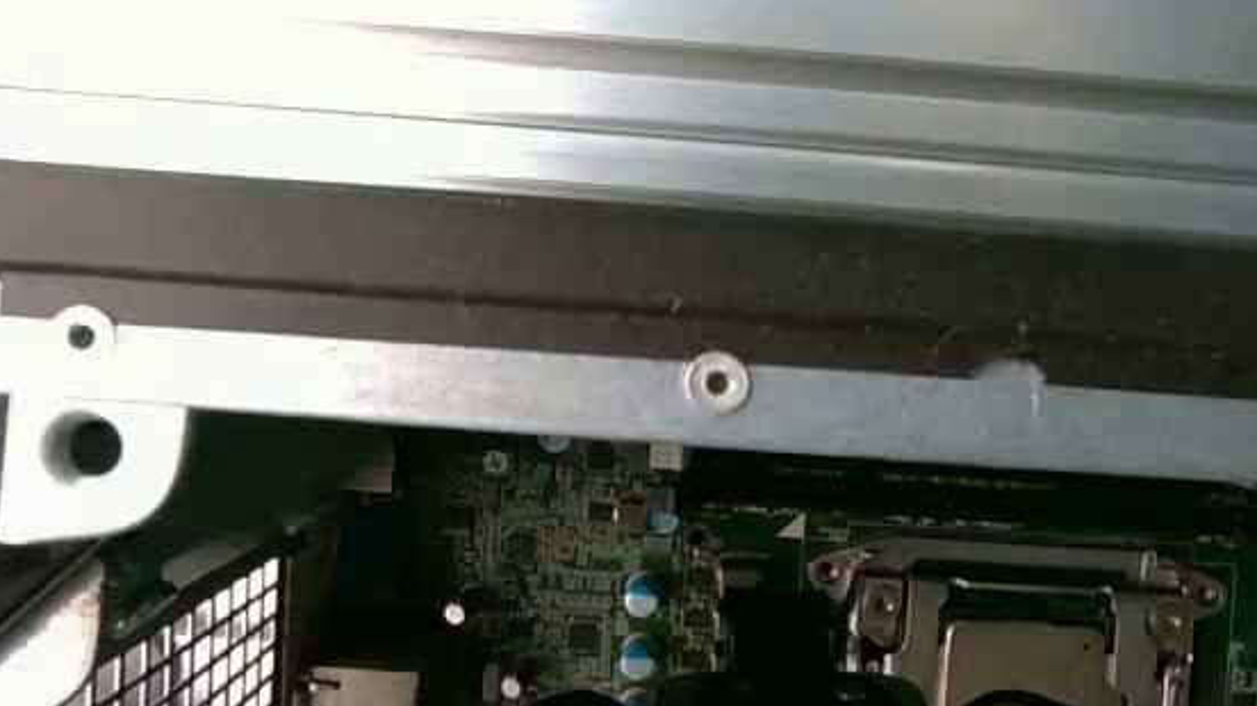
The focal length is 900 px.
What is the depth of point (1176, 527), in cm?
21.9
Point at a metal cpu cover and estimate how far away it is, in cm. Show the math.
Position in the image: (1087, 629)
Edges: (847, 616), (1189, 650)
Size in pixels = sqrt((1189 - 847)^2 + (650 - 616)^2) = 344 px
Real size ≈ 8.3 cm
Distance = focal length * real size / size in pixels = 900 * 8.3 / 344 = 21.7 cm
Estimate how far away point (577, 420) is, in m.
0.071
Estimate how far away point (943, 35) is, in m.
0.244
